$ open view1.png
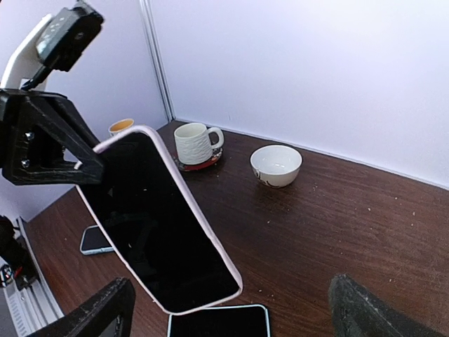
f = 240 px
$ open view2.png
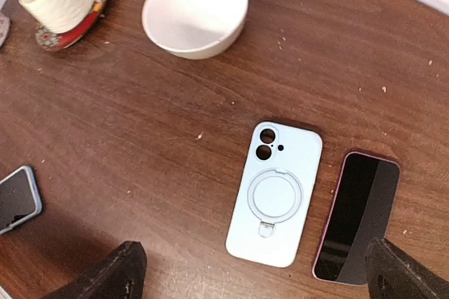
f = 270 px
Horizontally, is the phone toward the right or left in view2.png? right
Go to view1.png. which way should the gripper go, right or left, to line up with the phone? left
